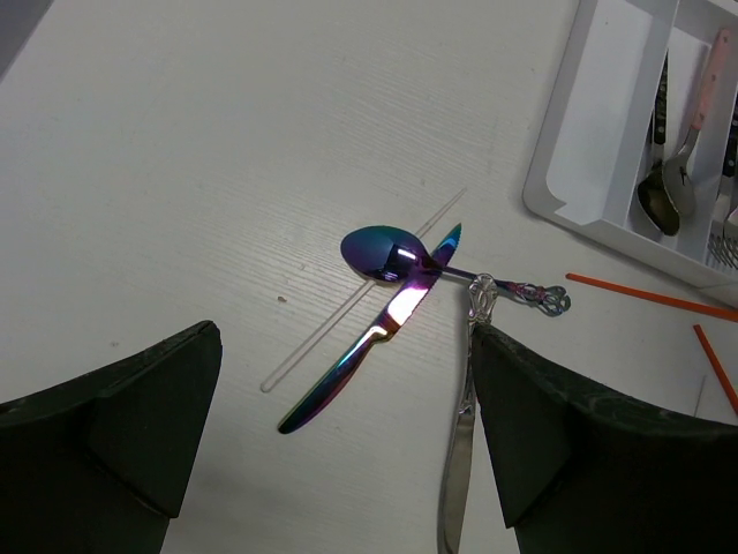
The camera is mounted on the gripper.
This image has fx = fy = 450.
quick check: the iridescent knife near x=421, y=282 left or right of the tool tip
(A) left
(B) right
(B)
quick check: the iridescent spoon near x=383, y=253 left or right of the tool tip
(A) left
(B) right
(B)
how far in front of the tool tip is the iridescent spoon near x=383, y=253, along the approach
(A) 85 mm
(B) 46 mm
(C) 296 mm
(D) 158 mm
(D)
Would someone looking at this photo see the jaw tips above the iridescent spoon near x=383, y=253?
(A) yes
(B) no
(B)
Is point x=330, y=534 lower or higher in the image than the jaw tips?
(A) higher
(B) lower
(B)
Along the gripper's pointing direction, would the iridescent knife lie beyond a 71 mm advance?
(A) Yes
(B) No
(A)
